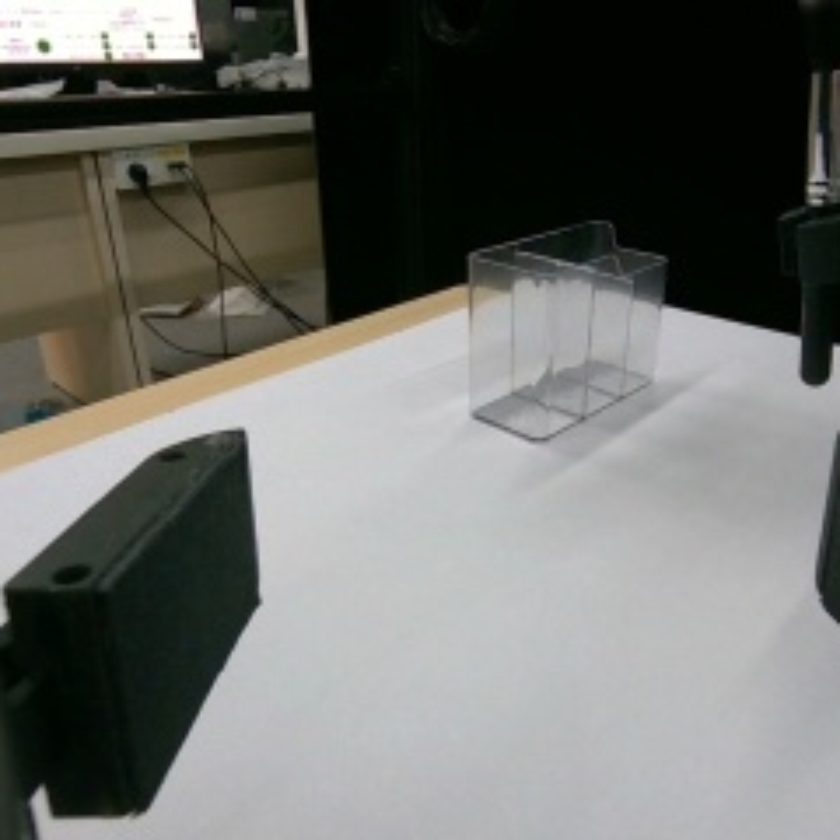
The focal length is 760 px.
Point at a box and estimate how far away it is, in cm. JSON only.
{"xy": [565, 288], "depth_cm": 41.2}
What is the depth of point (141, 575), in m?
0.062
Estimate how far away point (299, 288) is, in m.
2.056
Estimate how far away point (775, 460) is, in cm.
42.9
